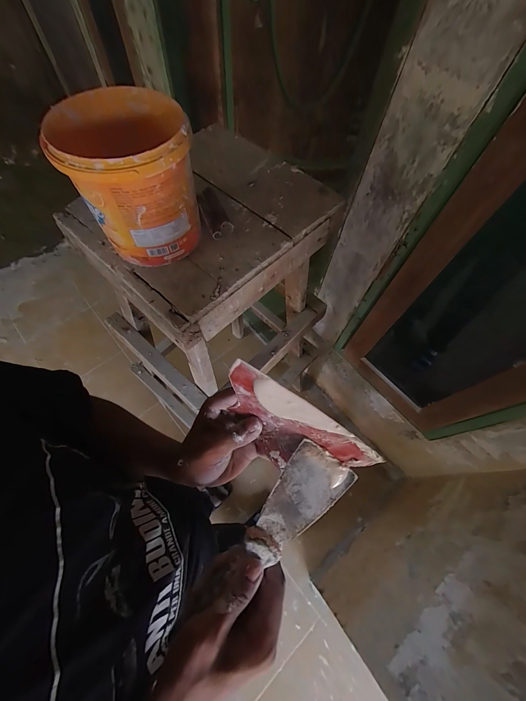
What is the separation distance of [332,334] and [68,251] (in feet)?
5.507

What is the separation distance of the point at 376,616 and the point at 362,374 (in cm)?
69.1

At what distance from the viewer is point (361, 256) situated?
0.740 m

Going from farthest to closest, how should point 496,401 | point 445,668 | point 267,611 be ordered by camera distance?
point 496,401, point 445,668, point 267,611

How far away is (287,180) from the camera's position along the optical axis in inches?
20.51

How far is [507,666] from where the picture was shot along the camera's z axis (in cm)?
42.2

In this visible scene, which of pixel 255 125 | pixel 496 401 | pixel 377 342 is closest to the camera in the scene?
pixel 496 401

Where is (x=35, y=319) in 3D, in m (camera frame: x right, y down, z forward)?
(-1.243, -0.167, 1.512)

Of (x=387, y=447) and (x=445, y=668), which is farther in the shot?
(x=387, y=447)

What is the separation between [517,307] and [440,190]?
1165 mm

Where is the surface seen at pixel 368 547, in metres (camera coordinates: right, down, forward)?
(0.389, 0.728, 1.022)

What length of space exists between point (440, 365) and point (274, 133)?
142.5cm

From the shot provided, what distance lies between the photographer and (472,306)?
4.639 ft

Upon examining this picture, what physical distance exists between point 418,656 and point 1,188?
7.006 ft

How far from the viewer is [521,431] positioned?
0.672m

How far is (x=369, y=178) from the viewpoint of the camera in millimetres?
609

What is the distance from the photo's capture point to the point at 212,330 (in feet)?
1.461

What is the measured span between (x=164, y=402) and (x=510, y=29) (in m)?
1.106

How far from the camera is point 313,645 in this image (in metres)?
1.063

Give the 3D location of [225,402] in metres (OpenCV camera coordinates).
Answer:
(-0.033, 0.046, 0.243)

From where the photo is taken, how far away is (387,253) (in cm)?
67.8

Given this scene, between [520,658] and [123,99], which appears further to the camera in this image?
[520,658]

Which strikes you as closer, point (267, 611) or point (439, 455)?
point (267, 611)
